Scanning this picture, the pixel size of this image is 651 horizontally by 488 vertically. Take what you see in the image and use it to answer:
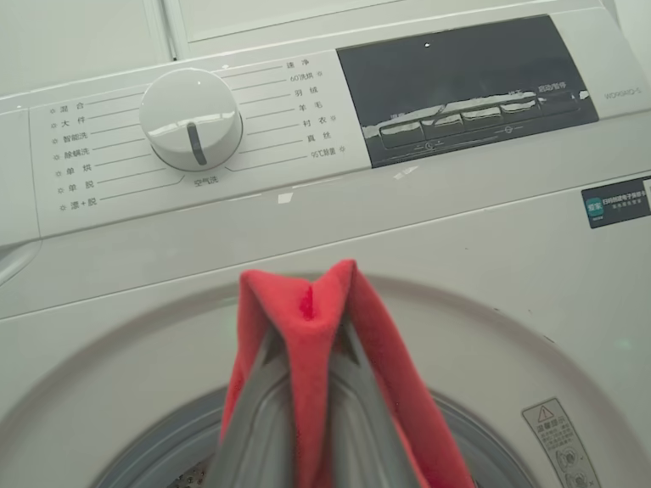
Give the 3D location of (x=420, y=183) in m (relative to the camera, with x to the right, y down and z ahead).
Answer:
(0.052, -0.032, 0.234)

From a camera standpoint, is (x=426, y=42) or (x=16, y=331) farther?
(x=426, y=42)

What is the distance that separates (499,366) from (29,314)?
260 millimetres

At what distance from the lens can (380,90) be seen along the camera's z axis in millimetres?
239

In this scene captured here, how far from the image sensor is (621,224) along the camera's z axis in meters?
0.251

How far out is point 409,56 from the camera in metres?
0.245

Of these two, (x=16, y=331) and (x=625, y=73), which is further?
(x=625, y=73)

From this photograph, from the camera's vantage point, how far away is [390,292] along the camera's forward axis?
0.790ft

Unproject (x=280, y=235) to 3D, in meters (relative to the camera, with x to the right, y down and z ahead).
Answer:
(-0.024, -0.003, 0.222)

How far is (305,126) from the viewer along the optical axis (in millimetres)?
230

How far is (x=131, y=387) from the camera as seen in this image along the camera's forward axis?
22.1cm

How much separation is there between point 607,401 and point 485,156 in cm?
15.9

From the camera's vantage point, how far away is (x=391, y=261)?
230 mm

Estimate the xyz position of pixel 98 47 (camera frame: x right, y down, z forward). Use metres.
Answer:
(-0.153, -0.132, 0.263)

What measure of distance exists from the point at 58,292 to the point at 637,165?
13.13 inches

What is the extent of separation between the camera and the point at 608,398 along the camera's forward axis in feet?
0.820

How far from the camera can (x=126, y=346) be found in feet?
0.723

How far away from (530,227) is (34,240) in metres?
0.267

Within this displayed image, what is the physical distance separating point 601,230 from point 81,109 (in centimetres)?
30.2

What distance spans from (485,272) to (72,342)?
0.735 feet
